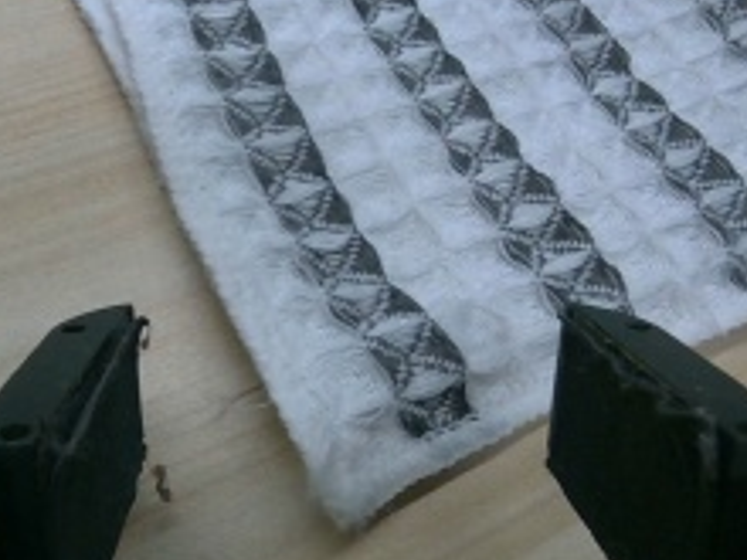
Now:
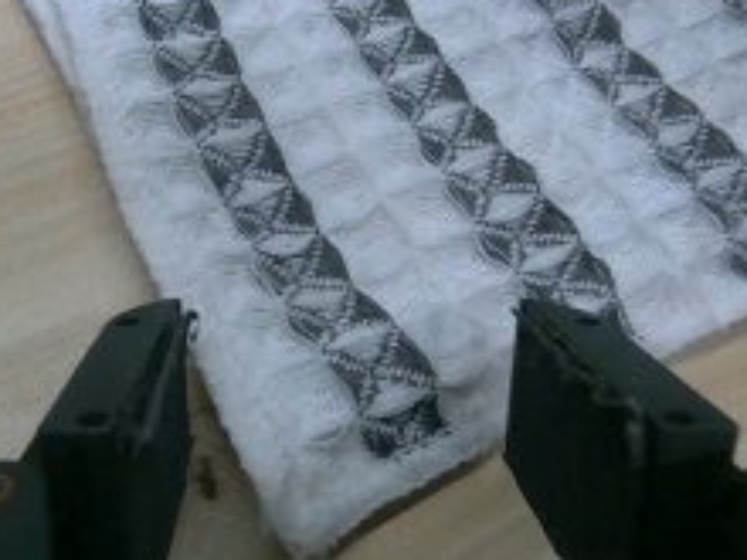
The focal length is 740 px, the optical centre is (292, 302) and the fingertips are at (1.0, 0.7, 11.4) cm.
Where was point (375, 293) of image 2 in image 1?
[408, 288]
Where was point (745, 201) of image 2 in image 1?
[743, 220]
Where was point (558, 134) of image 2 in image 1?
[574, 152]
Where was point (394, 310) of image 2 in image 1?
[426, 304]
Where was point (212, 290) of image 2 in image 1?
[260, 278]
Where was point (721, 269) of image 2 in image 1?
[721, 280]
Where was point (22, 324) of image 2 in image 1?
[77, 304]
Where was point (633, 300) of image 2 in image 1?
[641, 305]
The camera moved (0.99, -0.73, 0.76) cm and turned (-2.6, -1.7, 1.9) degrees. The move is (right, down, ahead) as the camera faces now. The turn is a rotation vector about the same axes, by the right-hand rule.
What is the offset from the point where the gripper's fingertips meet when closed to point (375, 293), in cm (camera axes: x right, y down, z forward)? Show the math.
Same point in image 1: (408, 288)
Lens distortion: small
Corrected for the turn = (408, 288) rotated by (2.6, 1.7, -1.9) degrees = (430, 250)
Parallax in x = 430 - 375 = 55 px
Pixels from centre = 430 - 292 = 138 px
Depth = (focal length × move right - pixels from centre × move ahead) / parallax = (740 × 0.99 - 138 × 0.76) / 55 = (732.6 - 104.88) / 55 = 627.72 / 55 = 11.4 cm
Right of the camera = (x - centre x) × depth / focal length = (375 - 292) × 11.4 / 740 = 1.3 cm
Down from the camera = (y - centre y) × depth / focal length = (293 - 302) × 11.4 / 740 = -0.1 cm
Offset = (right, down, depth) - fingertips = (1.3, -0.1, 11.4) - (1.0, 0.7, 11.4) = (0.3, -0.8, 0.0) cm
Would the fingertips close on that exact spot? yes
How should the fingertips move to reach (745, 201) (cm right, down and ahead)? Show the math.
Same point in image 1: (743, 220)
Lens distortion: small
Corrected for the turn = (743, 220) rotated by (2.6, 1.7, -1.9) degrees = (773, 168)
Parallax in y = 168 - 201 = -33 px
Pixels from centre = 168 - 302 = -134 px
Depth = (focal length × move down - pixels from centre × move ahead) / parallax = (740 × (-0.73) - (-134) × 0.76) / (-33) = (-540.2 - (-101.84)) / (-33) = -438.36 / (-33) = 13.3 cm
Right of the camera = (x - centre x) × depth / focal length = (745 - 292) × 13.3 / 740 = 8.1 cm
Down from the camera = (y - centre y) × depth / focal length = (201 - 302) × 13.3 / 740 = -1.8 cm
Offset = (right, down, depth) - fingertips = (8.1, -1.8, 13.3) - (1.0, 0.7, 11.4) = (7.1, -2.5, 1.9) cm
Would the fingertips close on that exact spot? no
